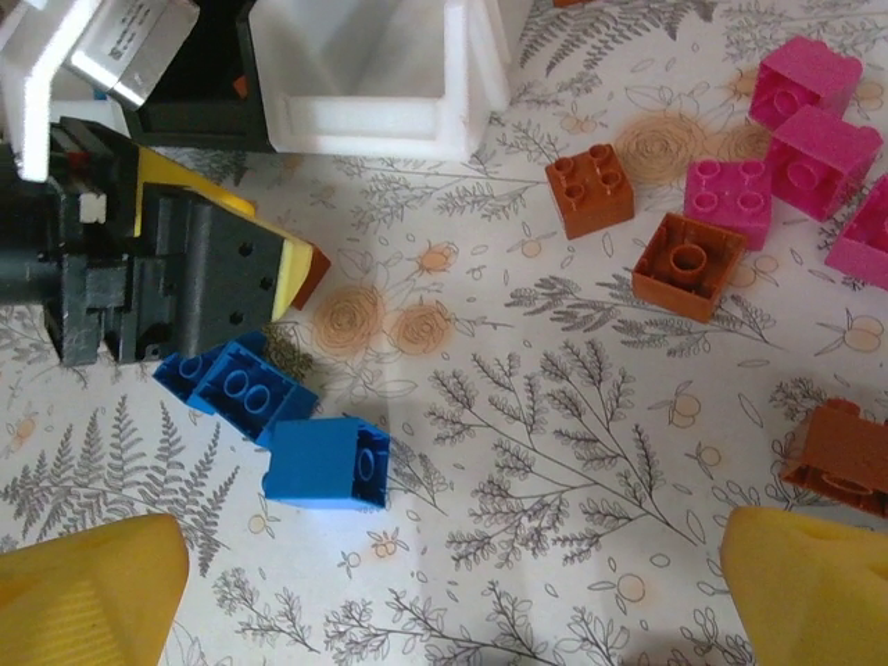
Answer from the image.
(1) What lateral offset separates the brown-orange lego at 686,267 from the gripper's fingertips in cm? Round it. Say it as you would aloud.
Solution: Right ten centimetres.
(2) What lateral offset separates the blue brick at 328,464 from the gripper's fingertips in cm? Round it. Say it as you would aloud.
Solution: Left five centimetres.
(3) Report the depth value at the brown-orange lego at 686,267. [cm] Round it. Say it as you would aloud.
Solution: Twenty-two centimetres.
